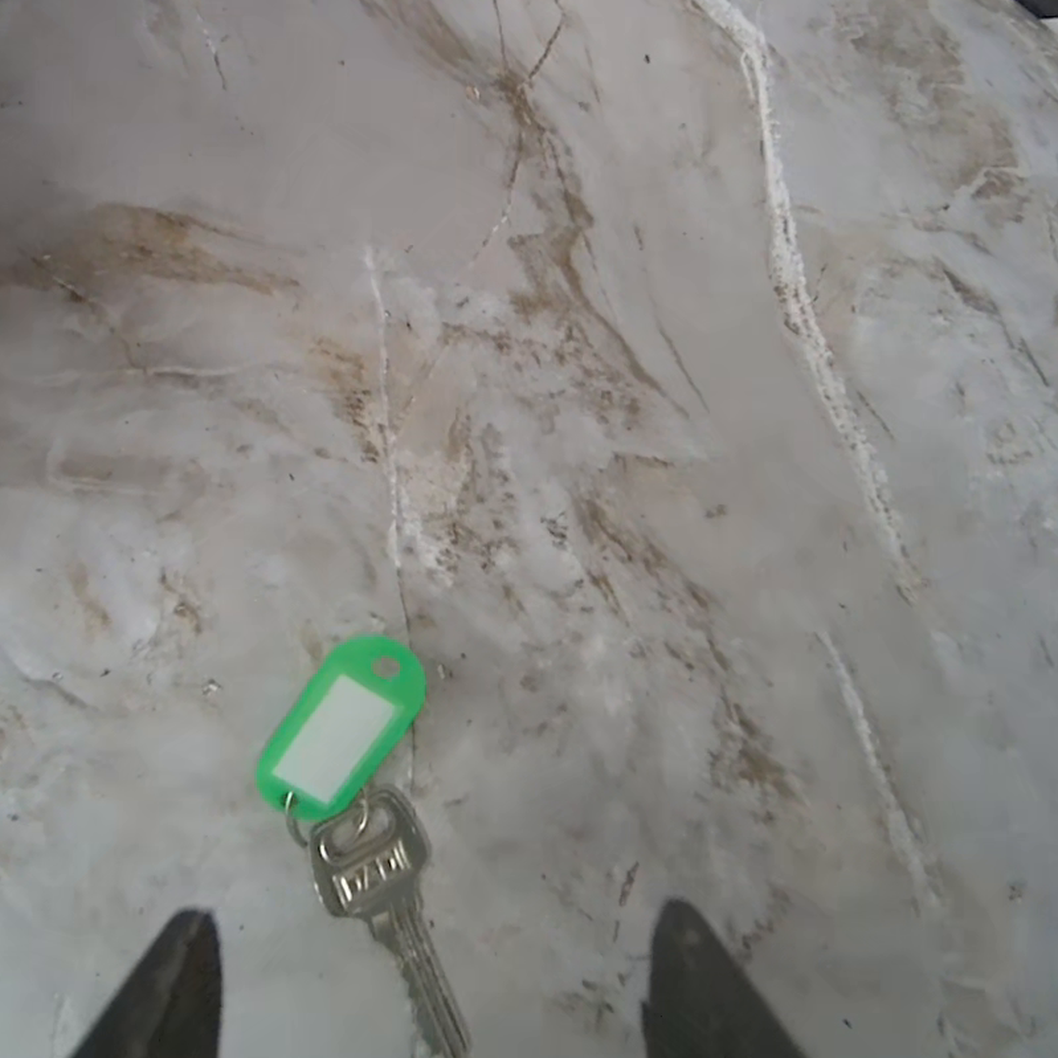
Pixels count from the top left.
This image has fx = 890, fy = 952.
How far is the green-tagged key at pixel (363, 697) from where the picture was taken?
182mm.
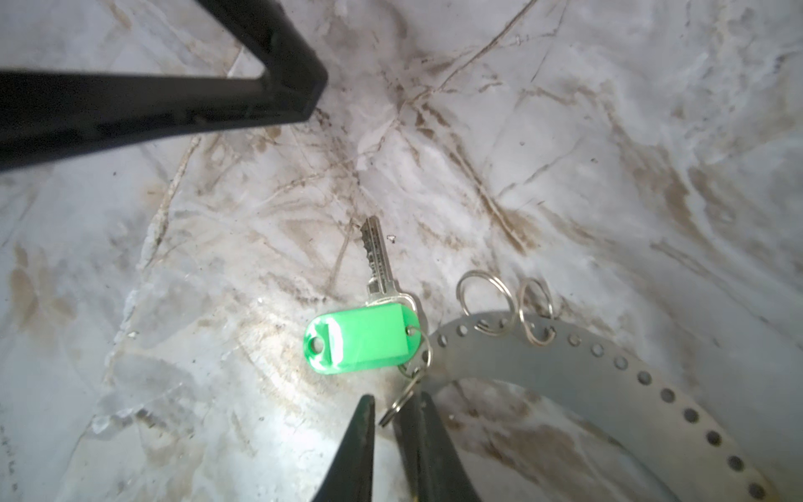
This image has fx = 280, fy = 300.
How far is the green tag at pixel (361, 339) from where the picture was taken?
110mm.
